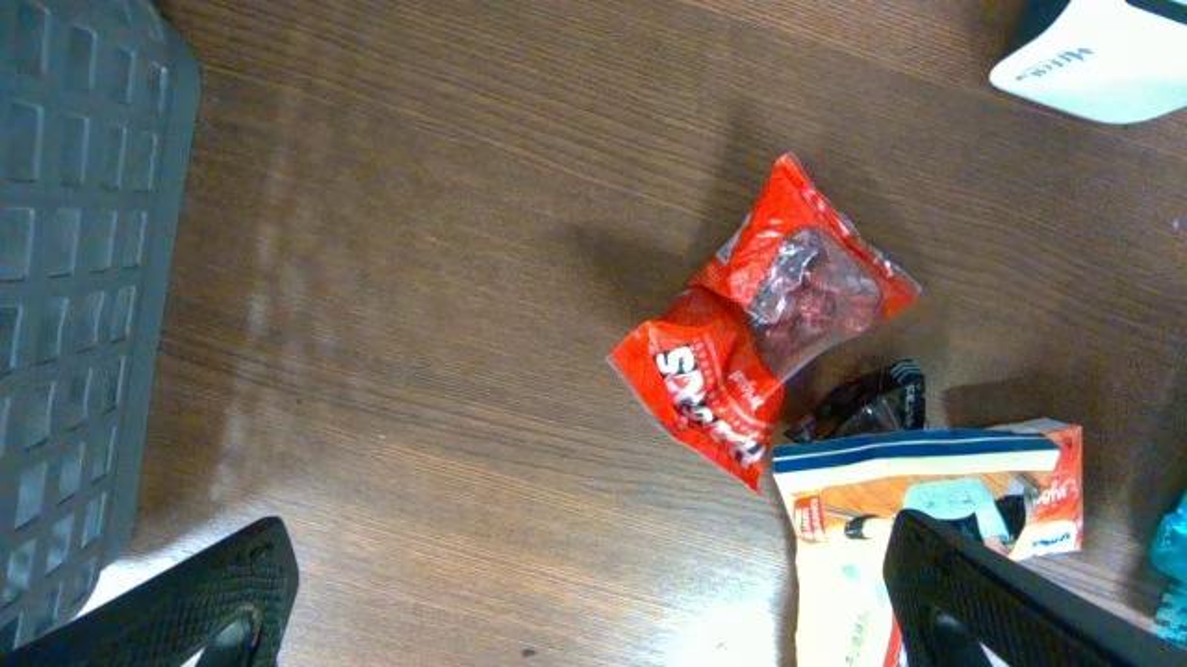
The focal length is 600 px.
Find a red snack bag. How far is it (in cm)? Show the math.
Position in the image: (798, 286)
Opposite edges: (671, 434), (852, 228)
Size in the image = √((852 − 671)² + (434 − 228)²) = 274 px
Physical size ≈ 14.0 cm
Depth = focal length × physical size ÷ size in the image = 600 × 14.0 ÷ 274 = 30.7 cm
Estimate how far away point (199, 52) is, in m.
0.32
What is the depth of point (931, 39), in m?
0.32
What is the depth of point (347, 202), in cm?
33.1
